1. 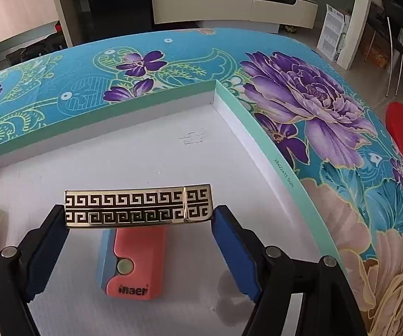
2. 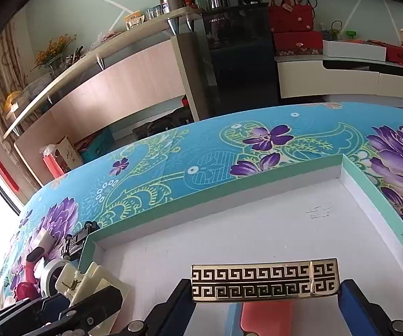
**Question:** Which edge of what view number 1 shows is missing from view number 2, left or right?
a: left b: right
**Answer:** b: right

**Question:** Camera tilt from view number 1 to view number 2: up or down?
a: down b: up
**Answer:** b: up

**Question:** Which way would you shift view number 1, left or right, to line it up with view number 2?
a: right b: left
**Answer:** a: right

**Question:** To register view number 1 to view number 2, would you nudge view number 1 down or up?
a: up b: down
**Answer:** b: down

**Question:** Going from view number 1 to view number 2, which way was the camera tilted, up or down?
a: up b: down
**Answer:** a: up

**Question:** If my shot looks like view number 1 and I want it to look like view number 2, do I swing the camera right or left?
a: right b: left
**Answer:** b: left

